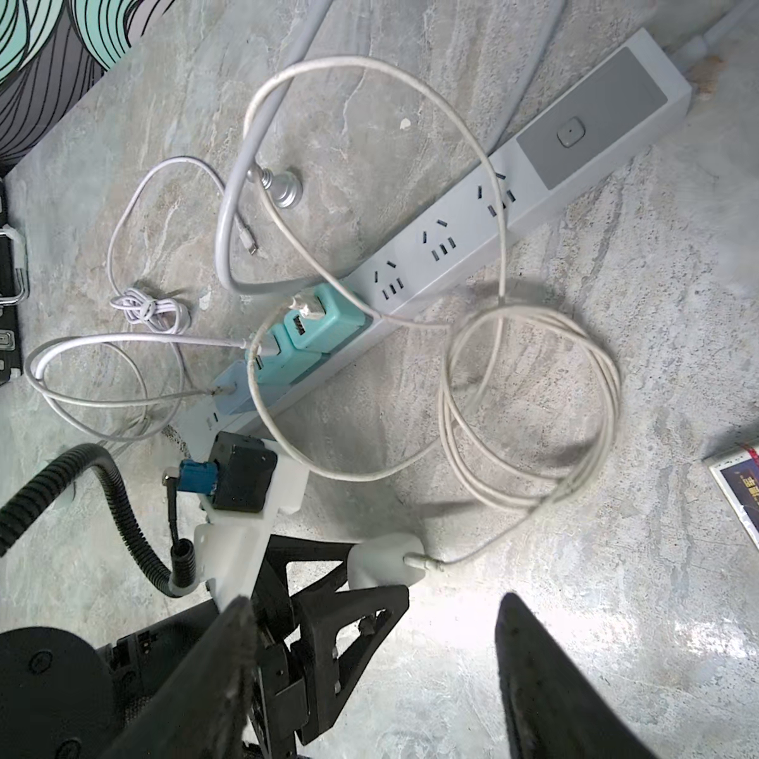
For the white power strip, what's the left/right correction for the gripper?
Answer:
Just about 138mm to the right.
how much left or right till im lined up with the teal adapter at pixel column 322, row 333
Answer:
30mm to the left.
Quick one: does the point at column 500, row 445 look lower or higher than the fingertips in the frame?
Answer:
The point at column 500, row 445 is higher in the frame.
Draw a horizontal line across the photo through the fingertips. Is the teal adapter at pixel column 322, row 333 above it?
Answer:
Yes.
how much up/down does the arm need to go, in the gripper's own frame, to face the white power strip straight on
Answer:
Roughly 107mm up.
